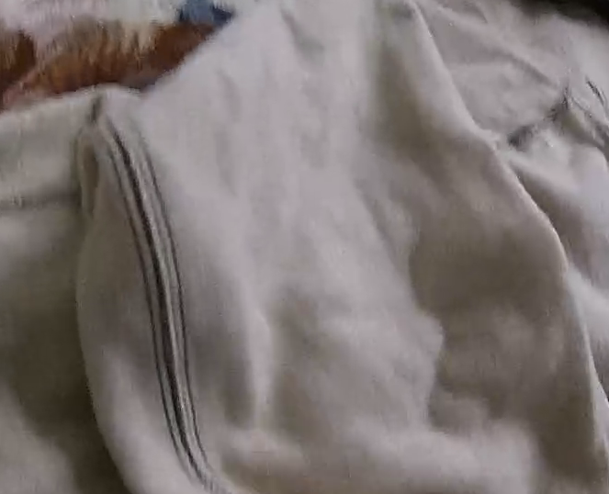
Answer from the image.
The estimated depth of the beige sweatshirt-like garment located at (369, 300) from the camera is 0.15 metres.
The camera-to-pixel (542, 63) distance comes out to 0.23 metres.
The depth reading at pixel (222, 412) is 0.12 metres.
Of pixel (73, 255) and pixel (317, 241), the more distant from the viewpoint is pixel (317, 241).
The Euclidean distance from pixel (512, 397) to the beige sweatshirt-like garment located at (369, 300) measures 0.05 metres.
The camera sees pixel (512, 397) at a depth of 0.15 metres.
